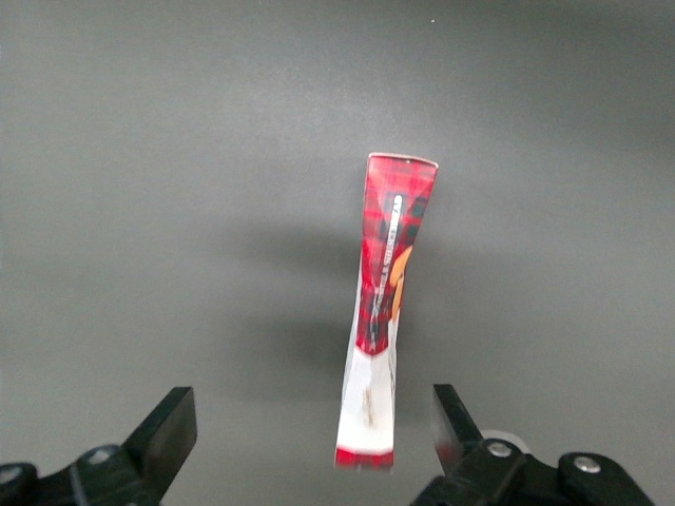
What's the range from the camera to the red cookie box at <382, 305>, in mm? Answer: Approximately 258 mm
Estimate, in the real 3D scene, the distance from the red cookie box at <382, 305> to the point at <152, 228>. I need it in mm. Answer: Approximately 222 mm
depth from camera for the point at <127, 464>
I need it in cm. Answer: Approximately 10.1 cm
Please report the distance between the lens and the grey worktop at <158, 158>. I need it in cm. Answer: Approximately 34.6 cm
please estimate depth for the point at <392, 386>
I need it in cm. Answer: Approximately 27.7 cm
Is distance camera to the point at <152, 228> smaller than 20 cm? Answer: No
